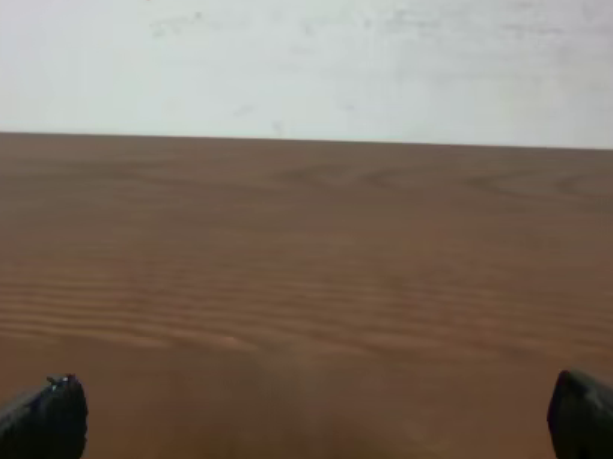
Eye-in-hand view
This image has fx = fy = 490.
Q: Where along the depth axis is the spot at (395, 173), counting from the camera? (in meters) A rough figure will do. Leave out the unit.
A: 0.54
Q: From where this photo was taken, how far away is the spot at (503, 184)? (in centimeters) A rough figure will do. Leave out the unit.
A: 52
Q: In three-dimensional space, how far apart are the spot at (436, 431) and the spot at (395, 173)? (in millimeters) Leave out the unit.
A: 317
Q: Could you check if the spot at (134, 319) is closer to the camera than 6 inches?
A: nope
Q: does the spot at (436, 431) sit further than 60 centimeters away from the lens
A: nope
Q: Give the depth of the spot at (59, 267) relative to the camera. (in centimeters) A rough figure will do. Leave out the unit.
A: 39
